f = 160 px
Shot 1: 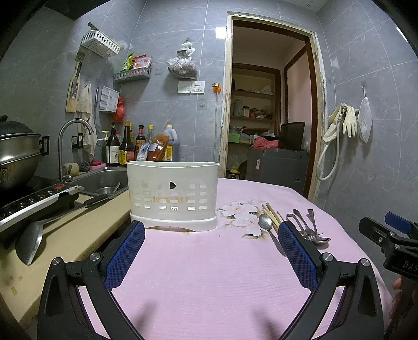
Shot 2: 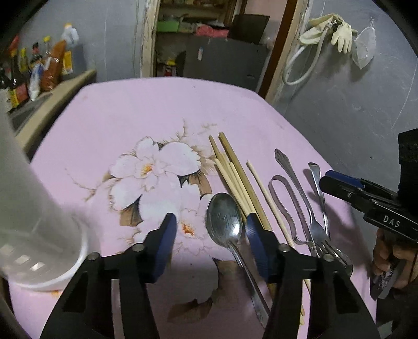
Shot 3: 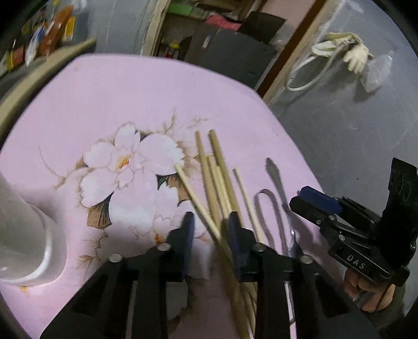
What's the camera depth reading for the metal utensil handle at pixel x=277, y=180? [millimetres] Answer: 193 mm.
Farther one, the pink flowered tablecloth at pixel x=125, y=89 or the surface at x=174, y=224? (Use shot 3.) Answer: The pink flowered tablecloth at pixel x=125, y=89.
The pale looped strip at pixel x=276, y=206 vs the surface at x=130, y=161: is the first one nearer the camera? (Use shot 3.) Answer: No.
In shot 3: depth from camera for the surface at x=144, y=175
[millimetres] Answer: 129 mm.
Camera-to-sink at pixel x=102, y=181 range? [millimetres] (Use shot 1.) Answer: 736 mm.
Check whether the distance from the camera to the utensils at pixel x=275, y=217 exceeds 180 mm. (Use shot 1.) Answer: Yes.
